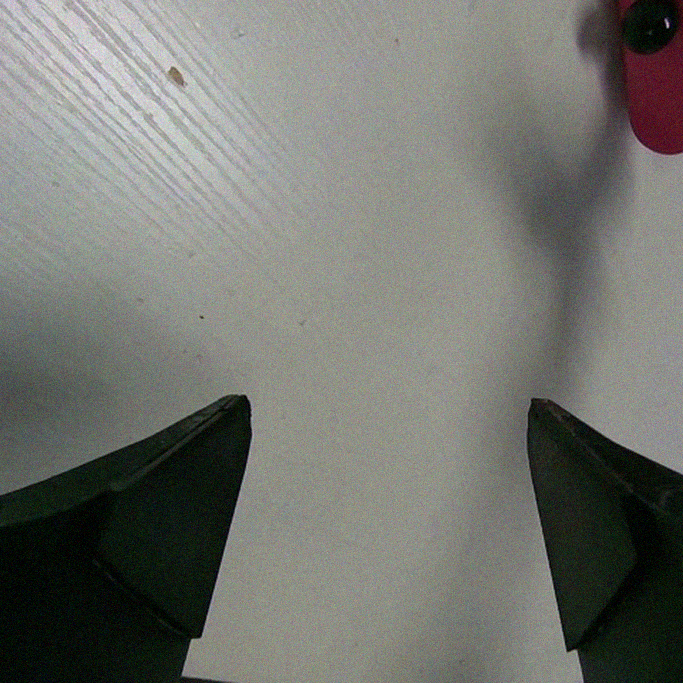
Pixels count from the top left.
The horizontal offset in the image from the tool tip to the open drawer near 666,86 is 16.4 cm right.
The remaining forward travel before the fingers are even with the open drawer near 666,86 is 26.0 cm.
